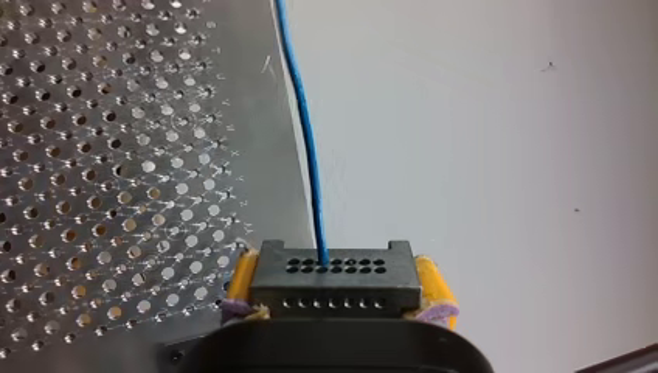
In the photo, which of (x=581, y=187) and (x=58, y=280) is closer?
(x=58, y=280)

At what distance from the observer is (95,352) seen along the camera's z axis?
328 mm

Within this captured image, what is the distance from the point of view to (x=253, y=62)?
1.210ft

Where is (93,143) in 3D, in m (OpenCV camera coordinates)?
(-0.169, -0.040, 0.335)

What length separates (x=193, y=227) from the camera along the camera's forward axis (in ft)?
1.15

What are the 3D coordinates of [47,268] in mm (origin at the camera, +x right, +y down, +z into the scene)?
(-196, 47, 324)

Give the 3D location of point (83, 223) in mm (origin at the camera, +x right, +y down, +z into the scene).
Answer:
(-175, 16, 331)

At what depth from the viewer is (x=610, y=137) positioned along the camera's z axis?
48.0 centimetres

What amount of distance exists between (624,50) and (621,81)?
3.4 cm

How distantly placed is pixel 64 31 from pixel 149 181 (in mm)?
120

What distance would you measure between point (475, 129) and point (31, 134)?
1.177 feet

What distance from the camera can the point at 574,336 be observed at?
472 mm

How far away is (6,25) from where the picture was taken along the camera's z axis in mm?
323

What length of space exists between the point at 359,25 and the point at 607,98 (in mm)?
272

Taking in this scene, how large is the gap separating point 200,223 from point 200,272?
3.7 cm

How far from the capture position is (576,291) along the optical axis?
0.47m

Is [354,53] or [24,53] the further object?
[354,53]

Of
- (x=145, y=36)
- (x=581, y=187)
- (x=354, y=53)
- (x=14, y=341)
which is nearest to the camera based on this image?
(x=14, y=341)

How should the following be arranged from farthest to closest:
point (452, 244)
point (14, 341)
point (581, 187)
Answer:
point (581, 187)
point (452, 244)
point (14, 341)

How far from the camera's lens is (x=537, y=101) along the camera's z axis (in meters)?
0.45

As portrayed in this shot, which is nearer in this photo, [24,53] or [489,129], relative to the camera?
[24,53]

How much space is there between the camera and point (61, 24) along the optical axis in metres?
0.33

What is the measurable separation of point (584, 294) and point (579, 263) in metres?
0.03
